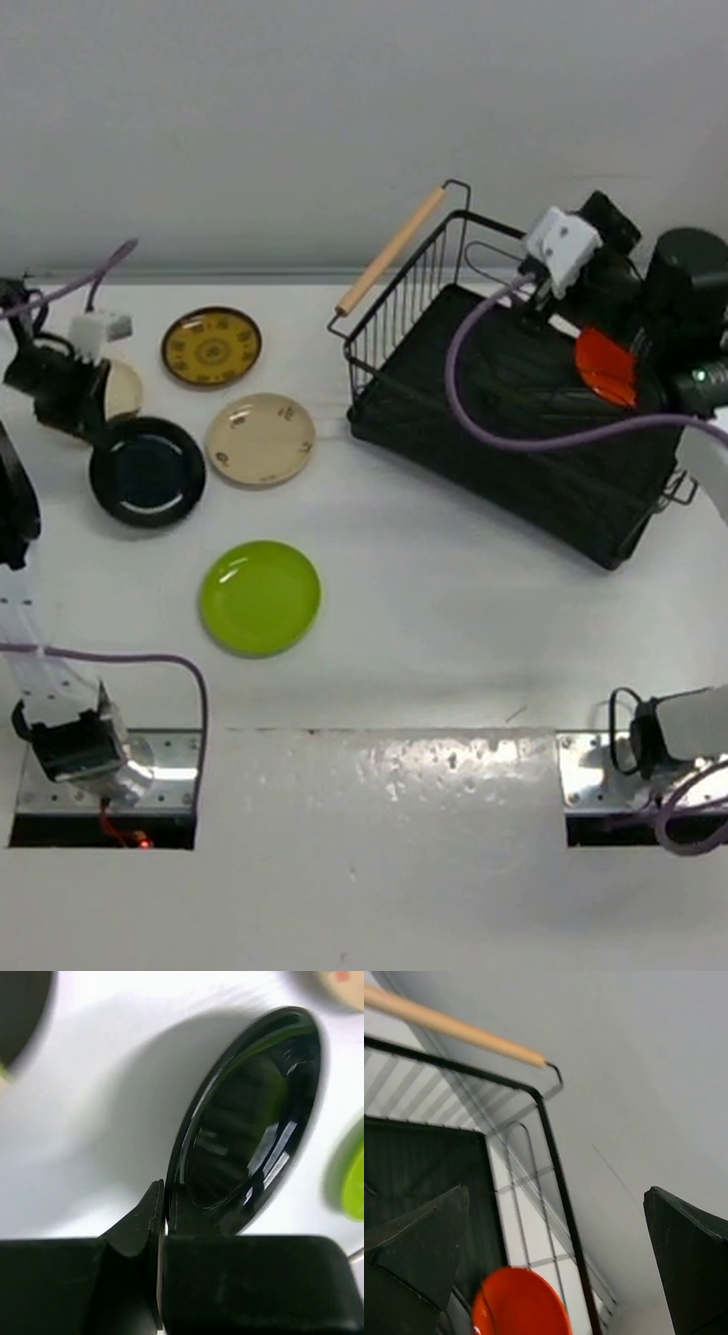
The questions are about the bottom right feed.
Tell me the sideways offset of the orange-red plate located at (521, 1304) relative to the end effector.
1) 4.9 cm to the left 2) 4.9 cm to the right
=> 1)
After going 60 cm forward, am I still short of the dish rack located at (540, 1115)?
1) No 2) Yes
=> 1)
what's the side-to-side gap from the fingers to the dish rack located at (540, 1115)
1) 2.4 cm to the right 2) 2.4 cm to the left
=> 2)
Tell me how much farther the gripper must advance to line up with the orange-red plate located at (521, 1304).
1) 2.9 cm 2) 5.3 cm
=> 1)
